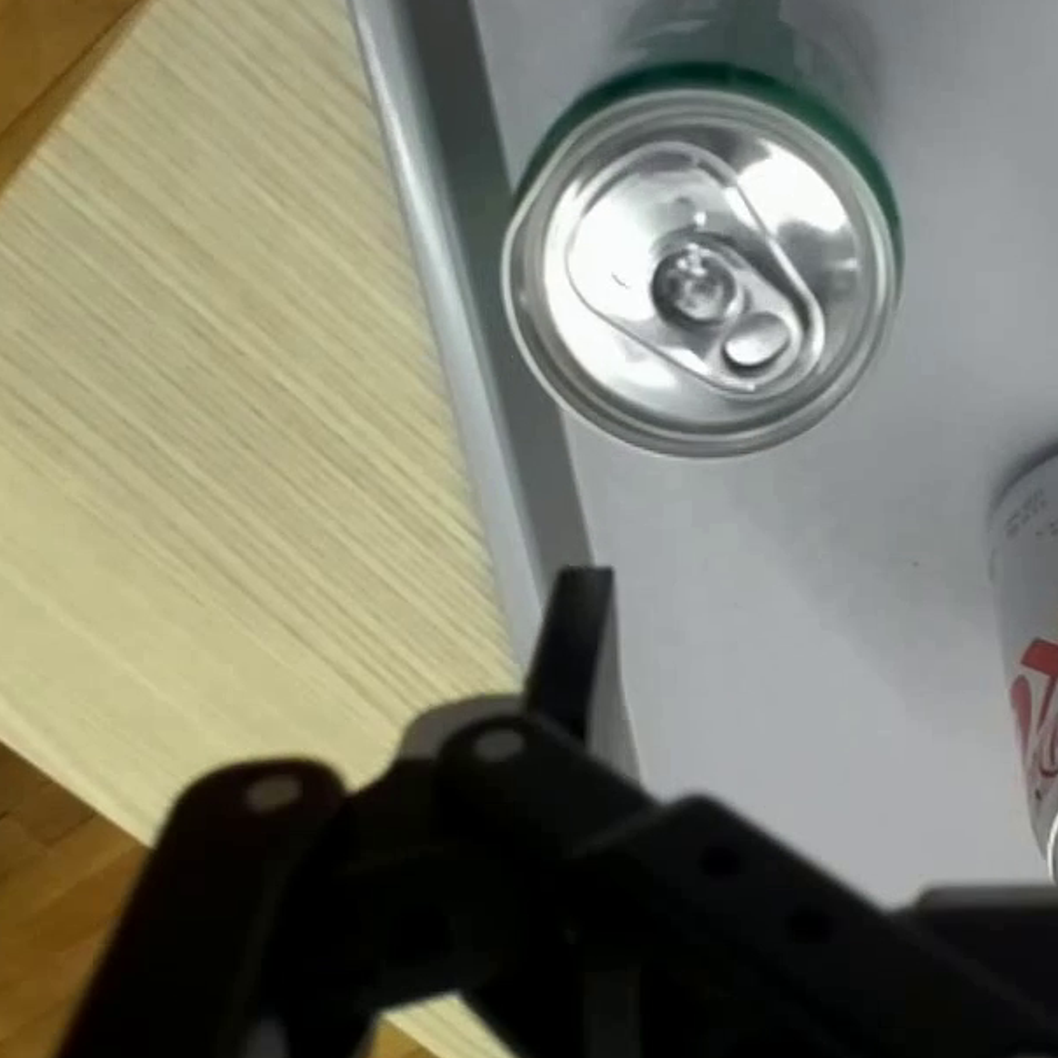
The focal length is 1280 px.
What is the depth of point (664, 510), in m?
0.311
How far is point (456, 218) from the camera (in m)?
0.268
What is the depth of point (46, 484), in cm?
32.7
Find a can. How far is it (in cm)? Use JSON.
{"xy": [705, 256], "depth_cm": 17.0}
